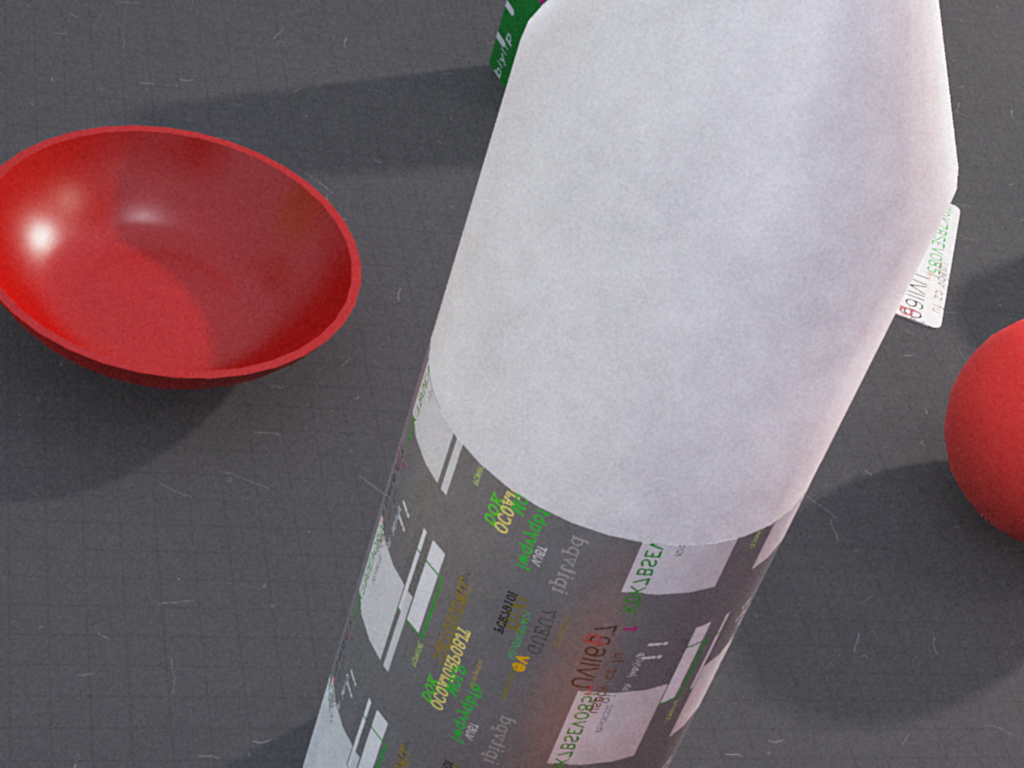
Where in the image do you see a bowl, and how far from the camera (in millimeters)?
(171, 256), 660 millimeters

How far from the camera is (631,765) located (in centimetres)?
45.8

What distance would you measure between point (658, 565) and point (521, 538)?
2.8 cm

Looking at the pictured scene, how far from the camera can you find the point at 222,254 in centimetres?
66.6

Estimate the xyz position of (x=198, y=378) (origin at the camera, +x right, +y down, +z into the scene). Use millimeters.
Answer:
(-92, -2, 585)

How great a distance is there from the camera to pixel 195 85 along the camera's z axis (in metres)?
0.741

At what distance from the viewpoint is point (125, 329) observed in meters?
0.629

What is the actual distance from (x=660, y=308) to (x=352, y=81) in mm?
431

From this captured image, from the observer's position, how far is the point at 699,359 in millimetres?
366

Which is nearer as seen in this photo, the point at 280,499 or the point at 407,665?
the point at 407,665

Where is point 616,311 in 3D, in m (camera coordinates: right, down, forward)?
(0.019, -0.013, 0.364)

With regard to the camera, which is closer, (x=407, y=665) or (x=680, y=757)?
(x=407, y=665)

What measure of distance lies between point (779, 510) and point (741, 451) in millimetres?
31

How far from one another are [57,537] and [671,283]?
0.269 meters

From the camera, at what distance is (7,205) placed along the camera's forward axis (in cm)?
63.1

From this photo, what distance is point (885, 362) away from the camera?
0.722m

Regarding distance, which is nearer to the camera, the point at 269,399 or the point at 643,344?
the point at 643,344

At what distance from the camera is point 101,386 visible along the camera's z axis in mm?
613
